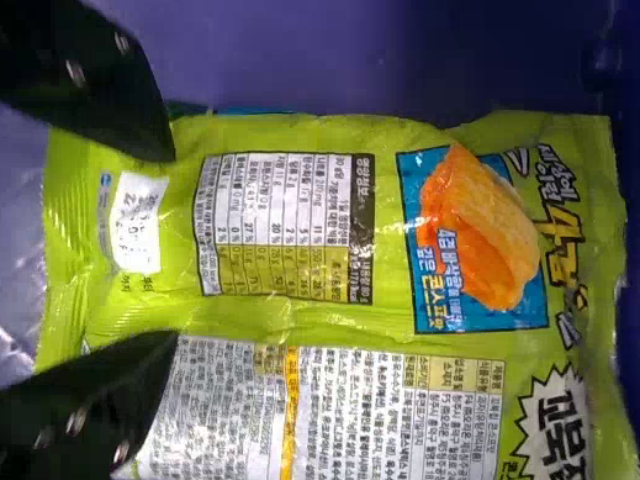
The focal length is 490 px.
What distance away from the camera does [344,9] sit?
219 mm

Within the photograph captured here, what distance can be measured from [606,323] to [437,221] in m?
0.087

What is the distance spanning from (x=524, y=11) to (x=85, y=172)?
7.91 inches

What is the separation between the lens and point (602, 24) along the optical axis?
0.714ft

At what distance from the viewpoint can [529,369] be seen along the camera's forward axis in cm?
17.1

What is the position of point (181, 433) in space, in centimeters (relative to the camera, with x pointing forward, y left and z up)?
(17.5, 4.9, -6.9)

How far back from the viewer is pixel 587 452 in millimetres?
173

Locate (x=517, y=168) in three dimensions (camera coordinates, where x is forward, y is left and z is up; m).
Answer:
(0.185, -0.077, 0.028)

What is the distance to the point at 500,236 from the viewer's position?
17.4 centimetres

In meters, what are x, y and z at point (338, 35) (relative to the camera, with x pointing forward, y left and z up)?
(0.219, -0.009, 0.092)

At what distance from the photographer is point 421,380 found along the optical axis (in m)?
0.173

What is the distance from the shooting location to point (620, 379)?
19.9 centimetres

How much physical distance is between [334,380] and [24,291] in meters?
0.144

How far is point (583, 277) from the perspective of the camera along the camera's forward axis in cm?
18.5

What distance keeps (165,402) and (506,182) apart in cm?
14.9

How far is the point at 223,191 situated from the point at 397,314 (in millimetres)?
77

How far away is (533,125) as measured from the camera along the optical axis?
7.74 inches

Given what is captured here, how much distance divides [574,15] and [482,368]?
0.555ft
